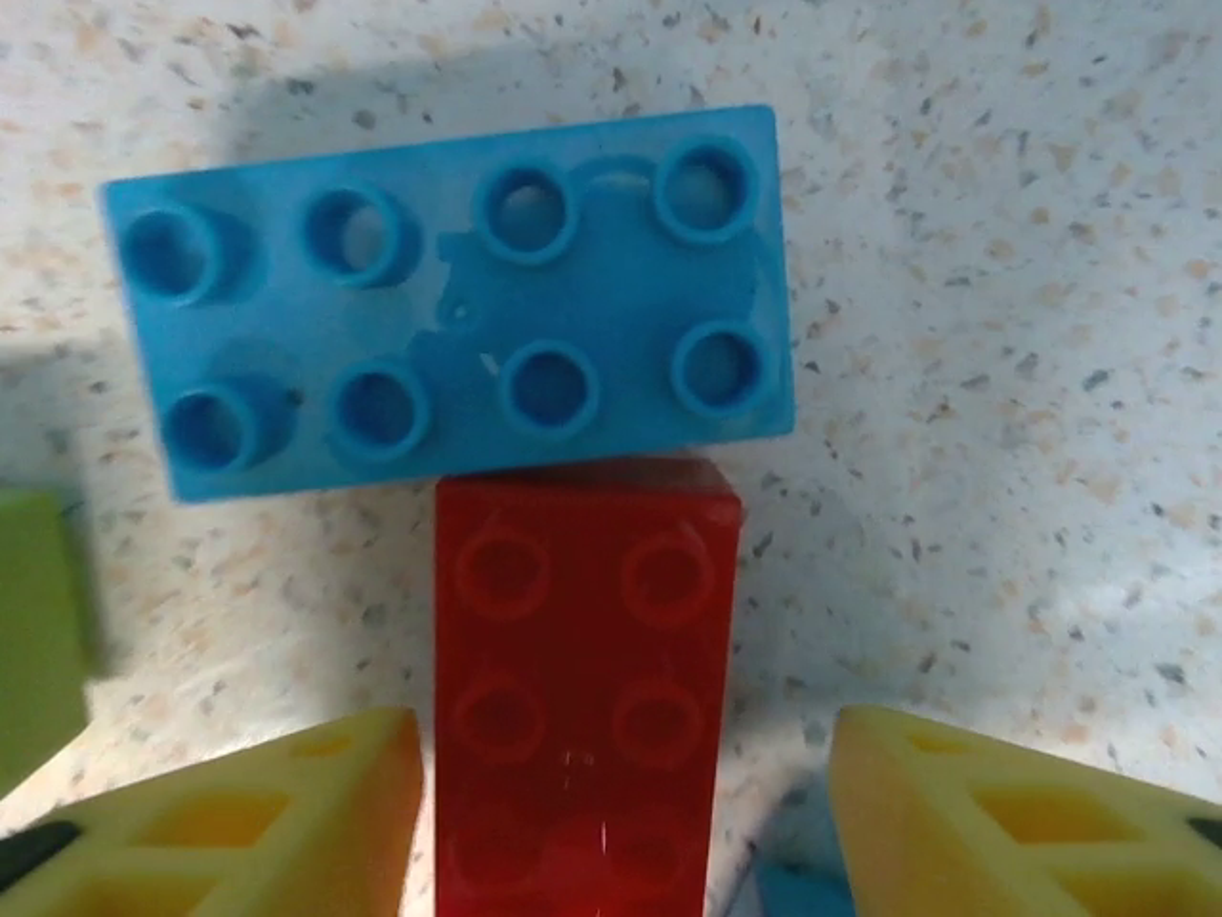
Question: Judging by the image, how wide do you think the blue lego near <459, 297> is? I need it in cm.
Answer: 3.1 centimeters or so.

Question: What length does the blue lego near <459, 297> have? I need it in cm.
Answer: Probably 6.2 centimeters.

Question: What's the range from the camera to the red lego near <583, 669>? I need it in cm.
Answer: It's 7.9 centimeters away.

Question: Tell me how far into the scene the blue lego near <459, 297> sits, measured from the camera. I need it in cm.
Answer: The depth is 7.0 centimeters.

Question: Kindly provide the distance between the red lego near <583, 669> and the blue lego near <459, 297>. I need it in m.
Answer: 0.040 meters or so.

